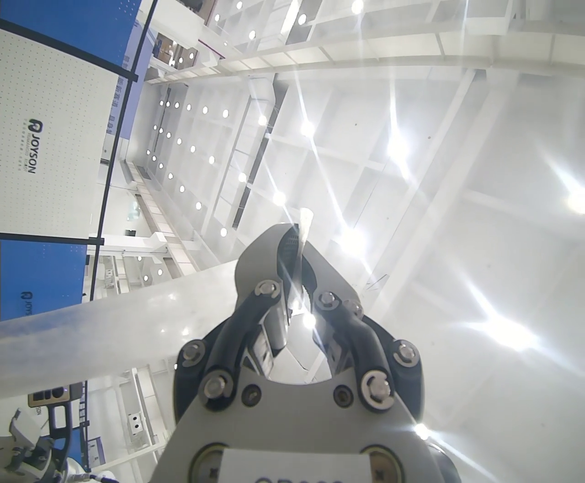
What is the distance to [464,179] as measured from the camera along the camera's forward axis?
15.932 feet

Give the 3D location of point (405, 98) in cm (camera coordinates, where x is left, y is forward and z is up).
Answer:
(-276.9, 553.5, 374.4)

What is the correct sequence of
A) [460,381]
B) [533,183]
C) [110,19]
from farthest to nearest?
[460,381] → [533,183] → [110,19]

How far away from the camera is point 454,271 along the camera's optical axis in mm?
5029

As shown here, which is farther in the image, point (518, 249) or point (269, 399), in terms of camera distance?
point (518, 249)

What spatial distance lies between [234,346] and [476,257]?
243.67 inches

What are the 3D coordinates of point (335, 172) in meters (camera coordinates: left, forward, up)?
(-1.107, 6.675, 2.104)

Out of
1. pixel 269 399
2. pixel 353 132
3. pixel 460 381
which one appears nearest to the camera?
pixel 269 399

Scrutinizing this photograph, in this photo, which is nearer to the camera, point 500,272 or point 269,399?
point 269,399

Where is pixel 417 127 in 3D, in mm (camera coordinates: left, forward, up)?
(-2991, 5416, 2893)

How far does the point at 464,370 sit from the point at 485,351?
0.692 m

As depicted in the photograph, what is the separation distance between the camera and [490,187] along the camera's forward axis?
456.7 cm

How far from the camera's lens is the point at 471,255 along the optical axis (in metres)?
4.821

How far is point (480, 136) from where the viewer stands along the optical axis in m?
4.633

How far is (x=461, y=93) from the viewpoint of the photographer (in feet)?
15.748

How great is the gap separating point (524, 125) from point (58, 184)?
7.327 m

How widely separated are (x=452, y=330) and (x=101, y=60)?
7.133 meters

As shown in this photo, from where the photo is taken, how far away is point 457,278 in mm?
4992

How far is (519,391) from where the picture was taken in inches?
166.36

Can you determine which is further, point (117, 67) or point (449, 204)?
point (449, 204)

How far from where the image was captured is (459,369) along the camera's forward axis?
493.4cm

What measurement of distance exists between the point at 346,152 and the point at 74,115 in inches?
238.94

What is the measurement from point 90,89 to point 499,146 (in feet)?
21.794
